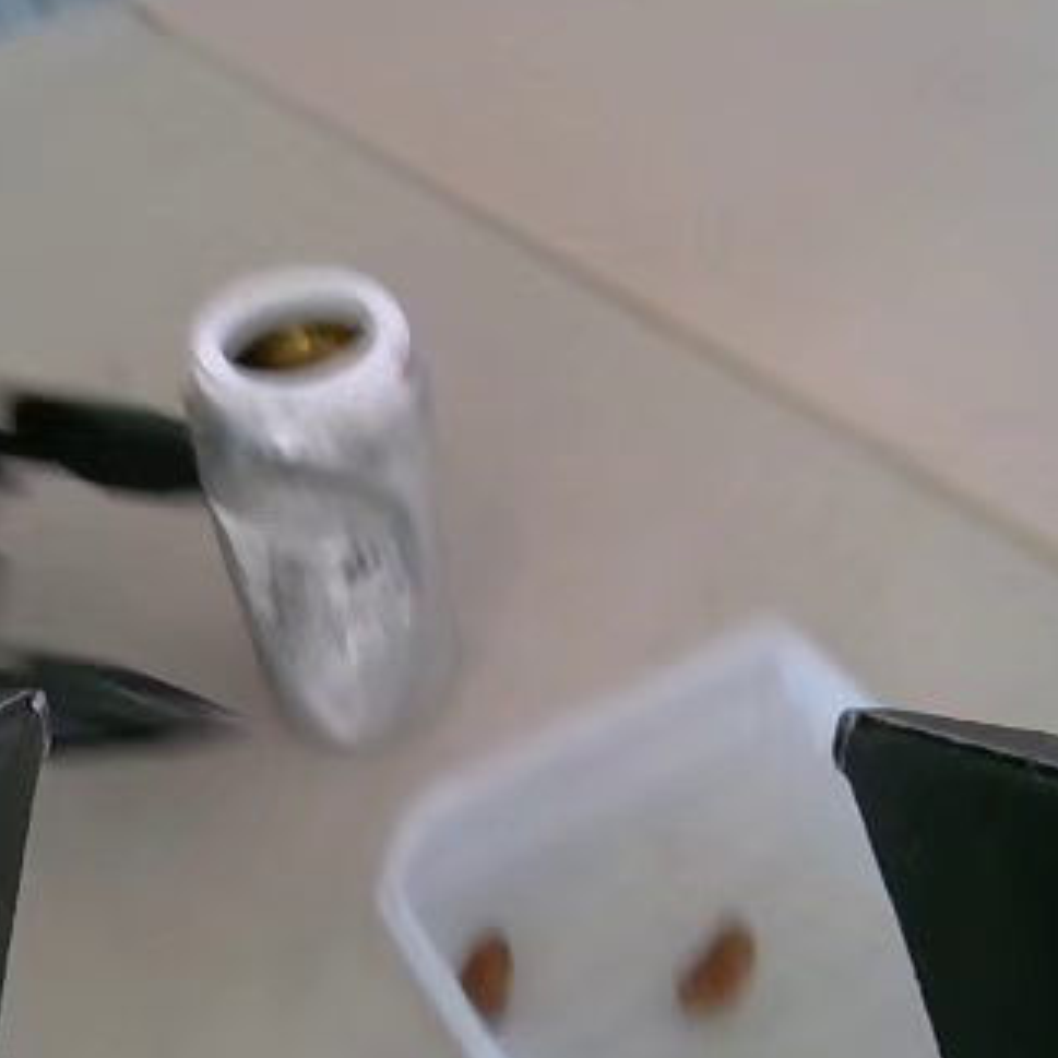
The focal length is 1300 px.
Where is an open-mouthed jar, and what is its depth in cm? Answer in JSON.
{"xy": [322, 496], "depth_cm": 26.9}
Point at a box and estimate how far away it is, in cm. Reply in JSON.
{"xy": [682, 941], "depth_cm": 27.6}
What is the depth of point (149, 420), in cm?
30.8
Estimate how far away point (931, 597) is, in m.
0.331
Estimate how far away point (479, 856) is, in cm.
29.6
